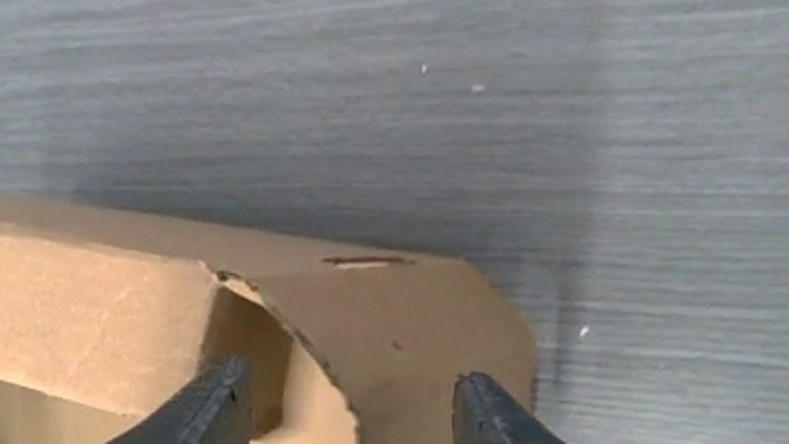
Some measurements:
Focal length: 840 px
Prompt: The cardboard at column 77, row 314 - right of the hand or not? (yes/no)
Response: No.

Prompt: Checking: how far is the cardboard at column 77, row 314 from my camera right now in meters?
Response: 0.161

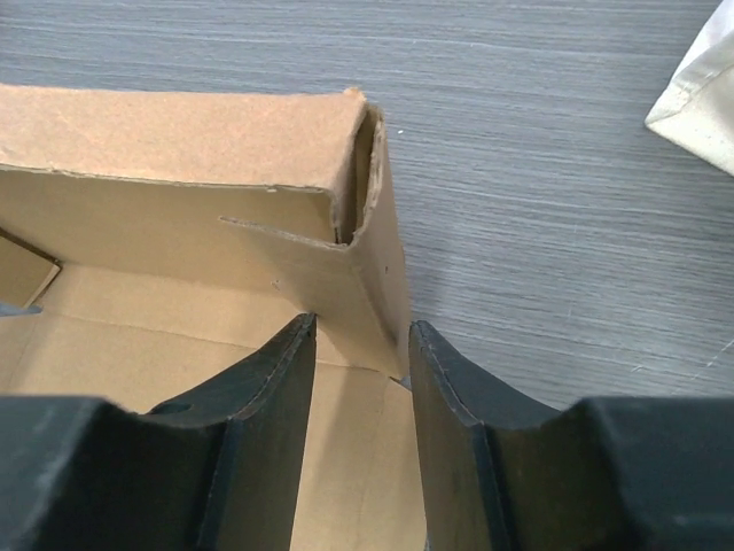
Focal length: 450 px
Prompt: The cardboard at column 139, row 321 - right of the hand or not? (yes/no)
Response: No.

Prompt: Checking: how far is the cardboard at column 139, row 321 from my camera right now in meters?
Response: 0.229

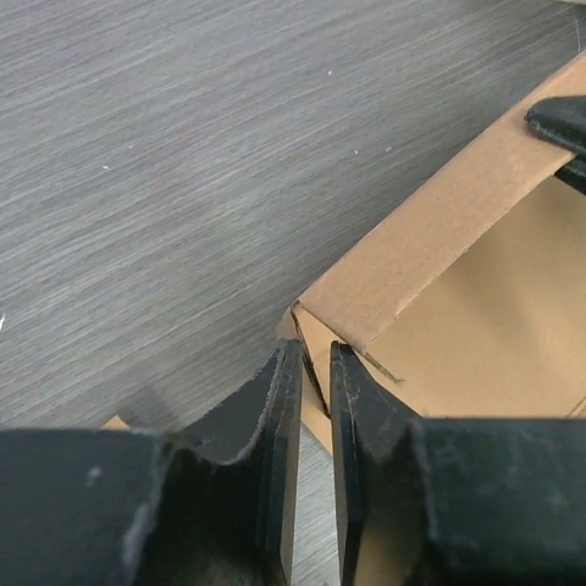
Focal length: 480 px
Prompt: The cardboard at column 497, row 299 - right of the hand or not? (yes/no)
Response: Yes.

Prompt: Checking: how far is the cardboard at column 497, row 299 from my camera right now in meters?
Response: 0.301

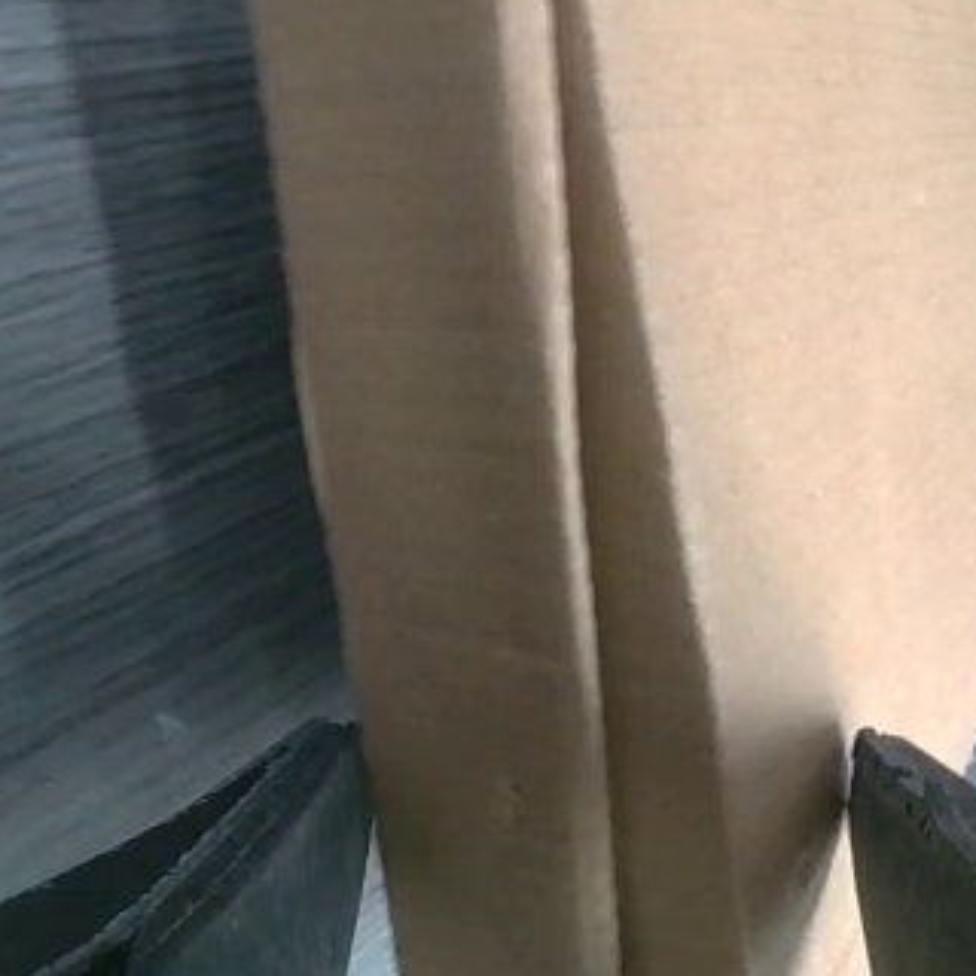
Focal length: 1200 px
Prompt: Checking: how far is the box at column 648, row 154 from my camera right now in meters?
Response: 0.107

